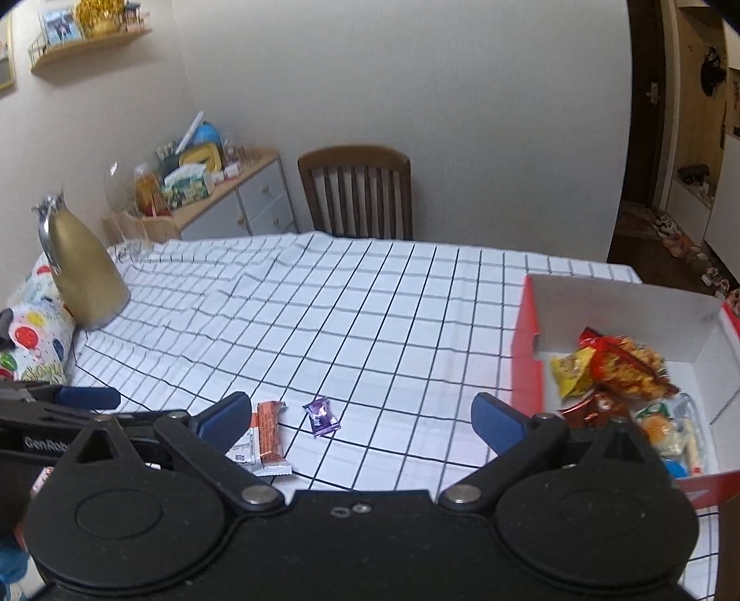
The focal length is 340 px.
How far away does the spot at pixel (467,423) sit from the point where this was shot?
About 32.2 cm.

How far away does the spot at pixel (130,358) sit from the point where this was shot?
About 46.5 cm.

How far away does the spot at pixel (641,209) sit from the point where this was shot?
About 207.3 cm.

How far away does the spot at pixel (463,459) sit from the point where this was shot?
About 29.2 cm.

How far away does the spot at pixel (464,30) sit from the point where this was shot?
About 75.5 cm.

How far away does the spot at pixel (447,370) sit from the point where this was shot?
About 37.6 cm.

